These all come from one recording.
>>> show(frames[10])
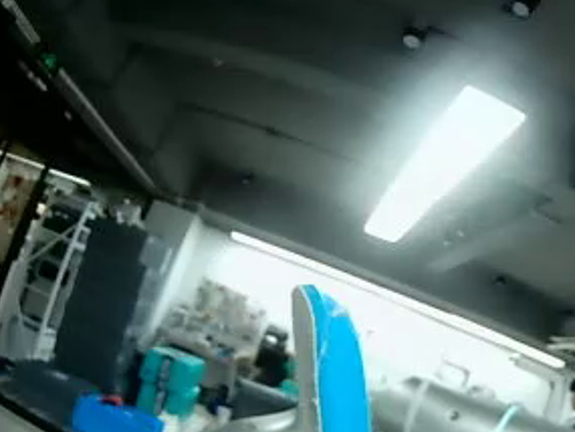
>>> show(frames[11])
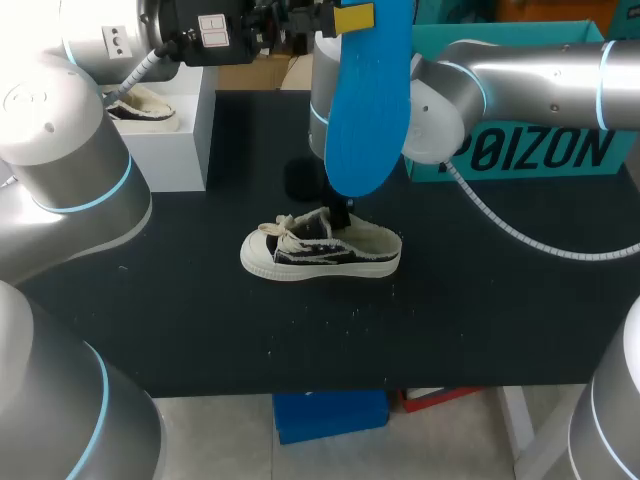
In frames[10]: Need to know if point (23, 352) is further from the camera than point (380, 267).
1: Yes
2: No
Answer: 2
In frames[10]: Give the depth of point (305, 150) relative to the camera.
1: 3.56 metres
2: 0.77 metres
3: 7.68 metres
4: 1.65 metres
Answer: 1
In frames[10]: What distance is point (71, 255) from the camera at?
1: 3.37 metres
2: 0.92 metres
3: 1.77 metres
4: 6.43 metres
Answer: 1
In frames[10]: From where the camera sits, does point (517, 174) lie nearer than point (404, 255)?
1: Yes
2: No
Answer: 1
